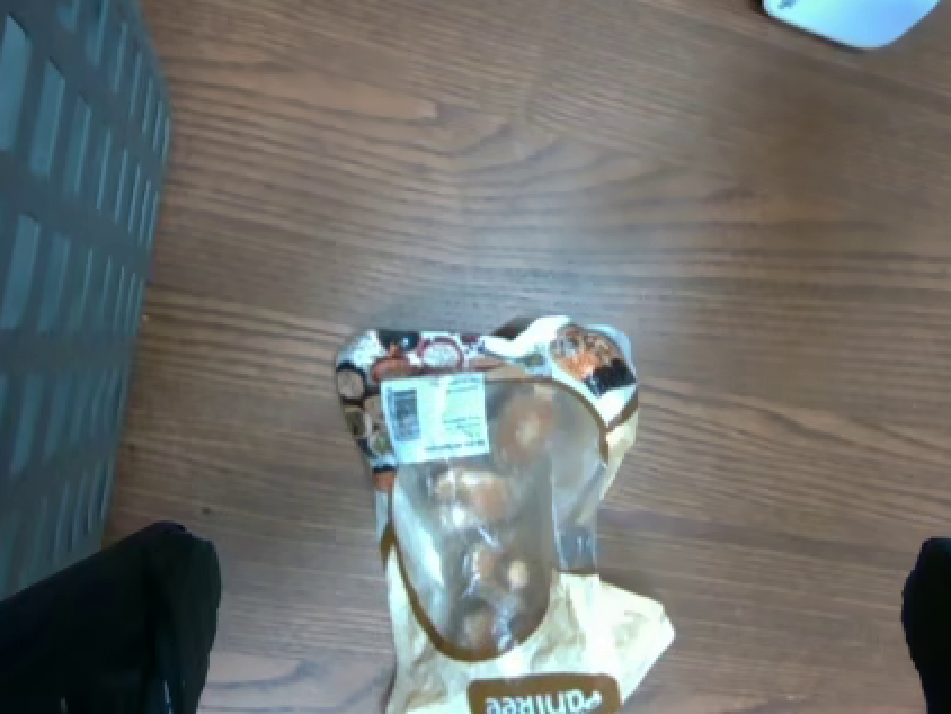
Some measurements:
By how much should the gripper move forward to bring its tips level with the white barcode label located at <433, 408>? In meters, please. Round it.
0.22m

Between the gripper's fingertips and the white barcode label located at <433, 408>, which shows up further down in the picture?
the gripper's fingertips

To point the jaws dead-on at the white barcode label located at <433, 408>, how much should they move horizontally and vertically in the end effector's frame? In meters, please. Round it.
left: 0.06m, down: 0.12m

